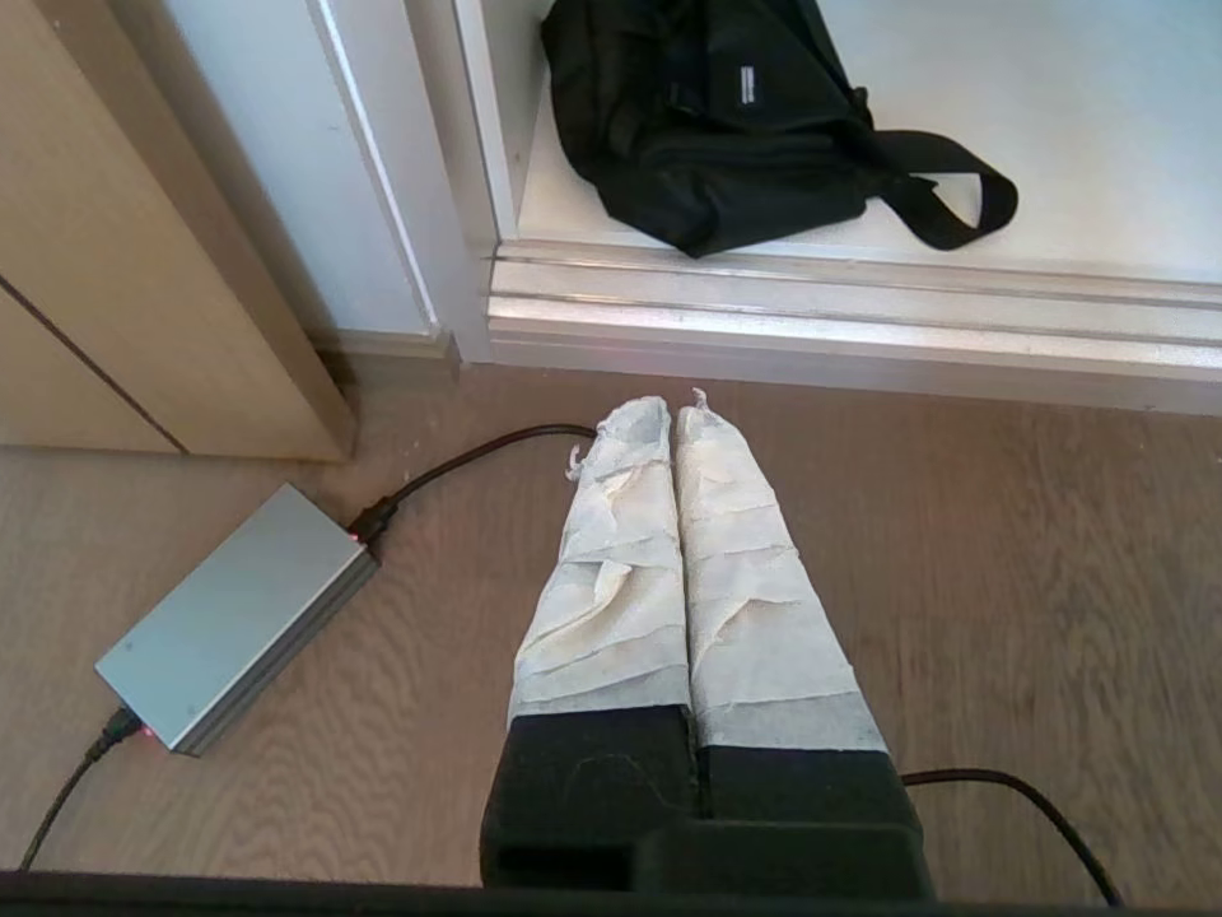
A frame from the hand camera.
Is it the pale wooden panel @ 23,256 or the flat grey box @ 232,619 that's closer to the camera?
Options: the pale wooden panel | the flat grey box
the pale wooden panel
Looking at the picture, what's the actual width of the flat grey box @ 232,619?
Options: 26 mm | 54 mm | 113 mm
113 mm
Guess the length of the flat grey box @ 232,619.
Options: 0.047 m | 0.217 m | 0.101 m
0.217 m
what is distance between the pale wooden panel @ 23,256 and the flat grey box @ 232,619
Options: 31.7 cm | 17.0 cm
31.7 cm
